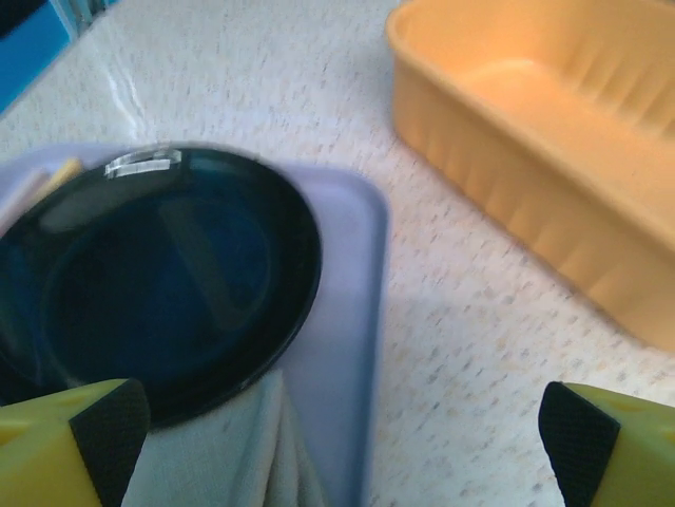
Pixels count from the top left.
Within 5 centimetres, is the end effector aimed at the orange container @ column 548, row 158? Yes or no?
No

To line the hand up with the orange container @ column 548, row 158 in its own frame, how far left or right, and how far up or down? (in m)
Right 0.079 metres, then up 0.034 metres

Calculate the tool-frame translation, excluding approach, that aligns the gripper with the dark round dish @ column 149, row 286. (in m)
Left 0.087 metres, then down 0.024 metres

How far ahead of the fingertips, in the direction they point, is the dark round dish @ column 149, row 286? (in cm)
8.7 centimetres

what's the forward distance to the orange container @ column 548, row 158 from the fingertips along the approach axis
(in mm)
90 millimetres

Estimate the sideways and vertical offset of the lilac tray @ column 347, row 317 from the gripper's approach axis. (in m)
Right 0.002 metres, then down 0.038 metres

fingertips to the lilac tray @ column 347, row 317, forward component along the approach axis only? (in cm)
8.6 centimetres

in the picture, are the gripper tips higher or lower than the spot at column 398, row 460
Higher

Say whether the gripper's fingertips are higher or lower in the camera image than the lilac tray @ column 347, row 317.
Lower

